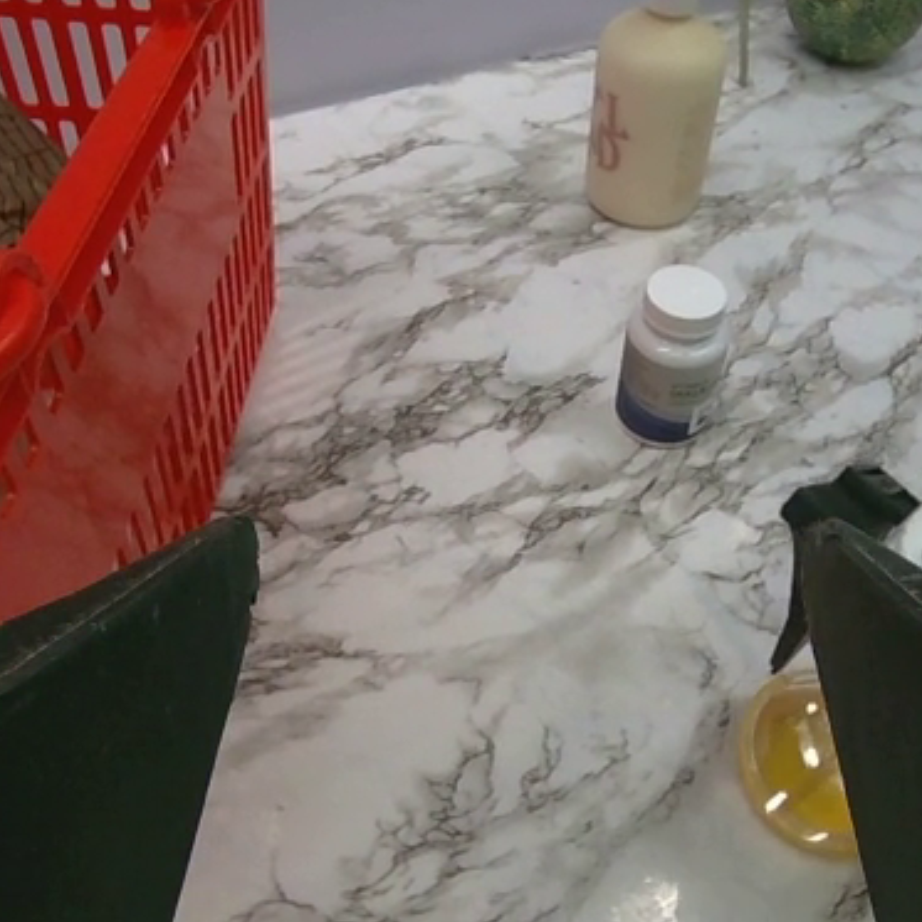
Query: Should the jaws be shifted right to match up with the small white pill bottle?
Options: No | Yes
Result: Yes
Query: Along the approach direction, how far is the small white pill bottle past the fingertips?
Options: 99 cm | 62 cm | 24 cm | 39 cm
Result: 24 cm
